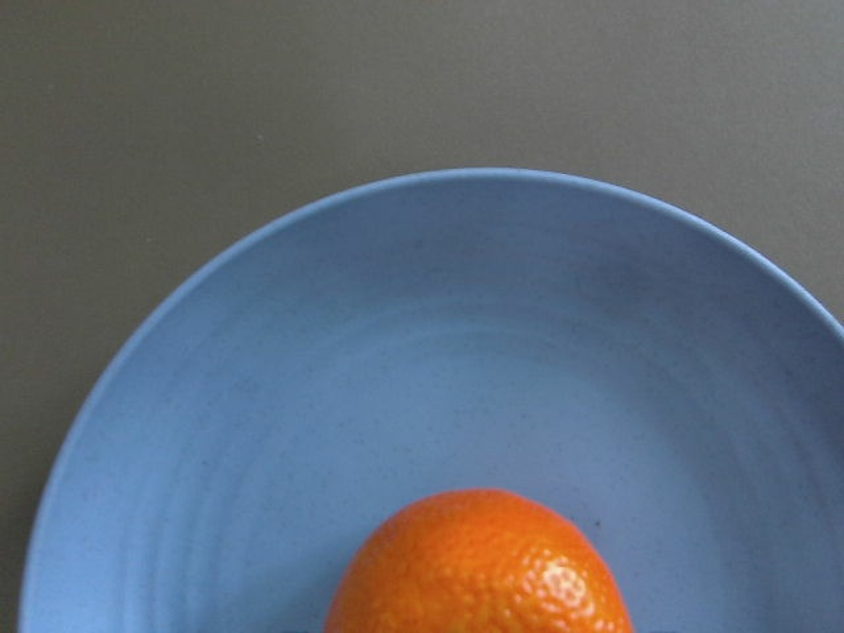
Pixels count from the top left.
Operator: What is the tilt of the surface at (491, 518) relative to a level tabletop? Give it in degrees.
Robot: 65 degrees.
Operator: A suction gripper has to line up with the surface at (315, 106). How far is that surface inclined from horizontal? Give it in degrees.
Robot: 0 degrees.
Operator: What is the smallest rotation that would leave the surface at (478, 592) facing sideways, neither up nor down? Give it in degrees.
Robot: 67 degrees.
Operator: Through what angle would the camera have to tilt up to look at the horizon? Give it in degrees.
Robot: 85 degrees.
